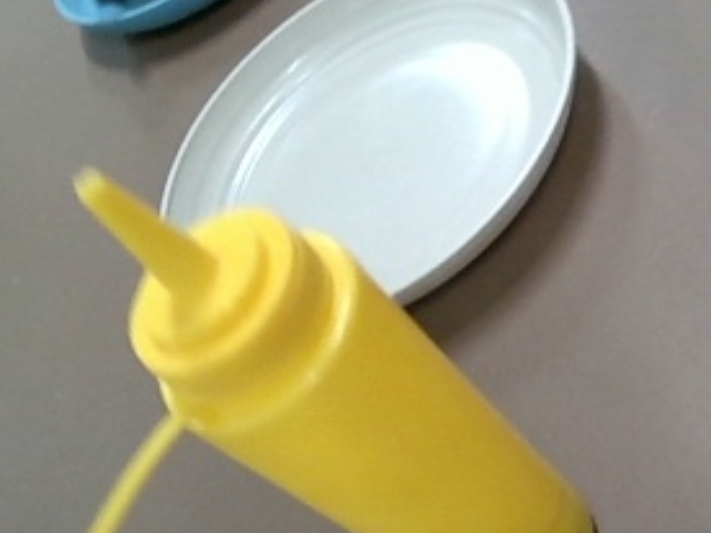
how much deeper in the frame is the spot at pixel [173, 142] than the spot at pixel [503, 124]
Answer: around 14.6 centimetres
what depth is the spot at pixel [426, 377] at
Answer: around 21.2 centimetres
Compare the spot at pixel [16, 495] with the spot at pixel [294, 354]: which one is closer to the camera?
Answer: the spot at pixel [294, 354]
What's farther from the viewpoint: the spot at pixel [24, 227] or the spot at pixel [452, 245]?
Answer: the spot at pixel [24, 227]
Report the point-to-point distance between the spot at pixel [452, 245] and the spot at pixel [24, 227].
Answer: around 31.4 centimetres
